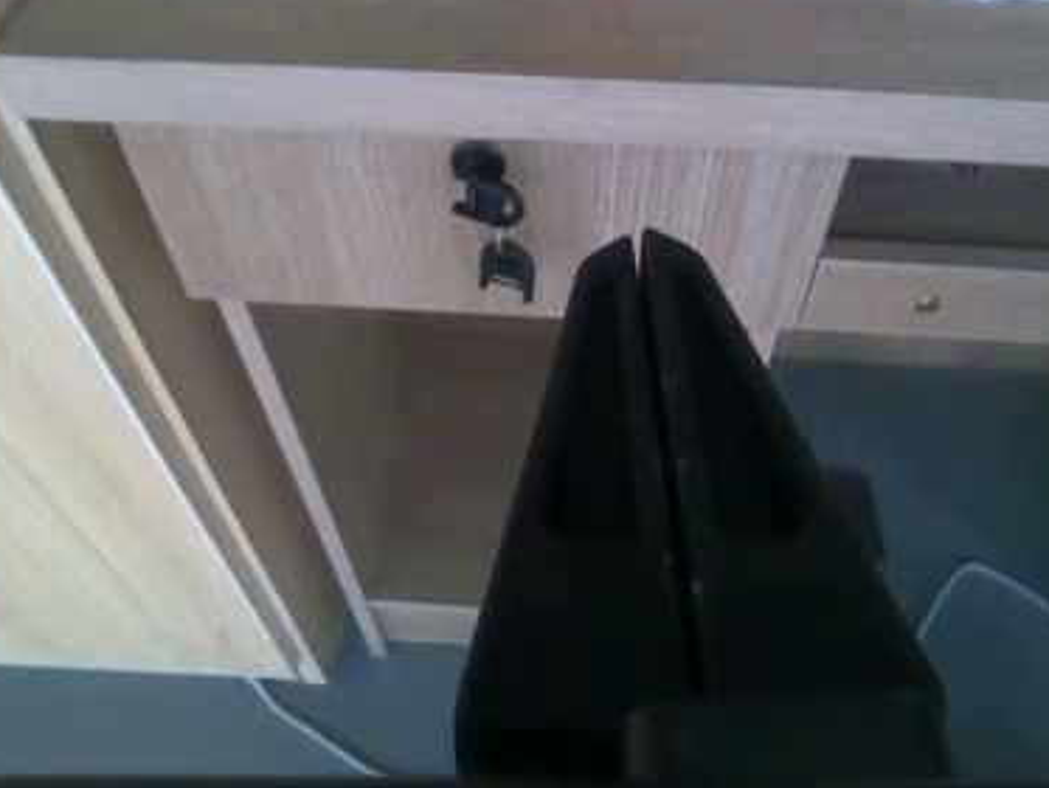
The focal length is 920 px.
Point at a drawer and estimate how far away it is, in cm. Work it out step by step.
Pixel: (305, 218)
Endpoints: (152, 210), (820, 243)
Size in the image = √((820 − 152)² + (243 − 210)²) = 669 px
Actual size ≈ 29.0 cm
Distance = focal length × actual size ÷ size in the image = 920 × 29.0 ÷ 669 = 39.9 cm
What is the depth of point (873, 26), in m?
0.34
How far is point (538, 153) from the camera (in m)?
0.36
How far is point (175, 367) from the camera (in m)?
0.50
